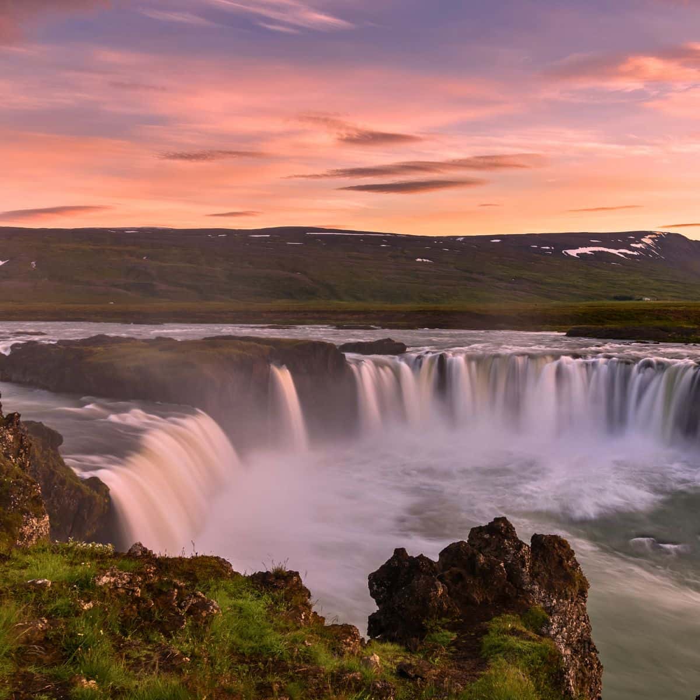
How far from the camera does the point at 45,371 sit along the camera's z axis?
1505 inches

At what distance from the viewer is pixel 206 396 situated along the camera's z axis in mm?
35969

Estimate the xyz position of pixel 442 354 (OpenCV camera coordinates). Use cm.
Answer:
(666, 36, 4809)

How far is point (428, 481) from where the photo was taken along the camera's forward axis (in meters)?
34.6

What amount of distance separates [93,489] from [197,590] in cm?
935

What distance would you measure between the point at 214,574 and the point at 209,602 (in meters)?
1.73

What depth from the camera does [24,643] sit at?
291 inches

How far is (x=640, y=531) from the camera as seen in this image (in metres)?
27.0

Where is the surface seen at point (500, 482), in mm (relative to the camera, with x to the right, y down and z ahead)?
(7748, 6816, 34438)

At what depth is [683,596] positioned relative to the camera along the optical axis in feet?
70.1

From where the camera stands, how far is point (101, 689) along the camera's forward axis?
22.7 feet

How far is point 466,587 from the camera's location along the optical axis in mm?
13188

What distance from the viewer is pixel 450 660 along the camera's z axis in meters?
10.7

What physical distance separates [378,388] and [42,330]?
49.4 m

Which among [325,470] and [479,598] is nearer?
[479,598]

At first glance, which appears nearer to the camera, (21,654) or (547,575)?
(21,654)

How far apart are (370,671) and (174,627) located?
2.65 metres

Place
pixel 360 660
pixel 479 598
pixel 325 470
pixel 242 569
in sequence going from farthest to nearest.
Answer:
pixel 325 470, pixel 242 569, pixel 479 598, pixel 360 660

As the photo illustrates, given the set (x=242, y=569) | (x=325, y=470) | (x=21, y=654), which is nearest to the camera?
(x=21, y=654)

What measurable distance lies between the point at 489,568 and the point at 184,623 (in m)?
6.89

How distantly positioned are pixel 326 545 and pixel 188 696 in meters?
18.5

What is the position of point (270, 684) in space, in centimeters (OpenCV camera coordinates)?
(-95, 404, 806)

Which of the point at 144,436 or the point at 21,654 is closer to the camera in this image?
the point at 21,654
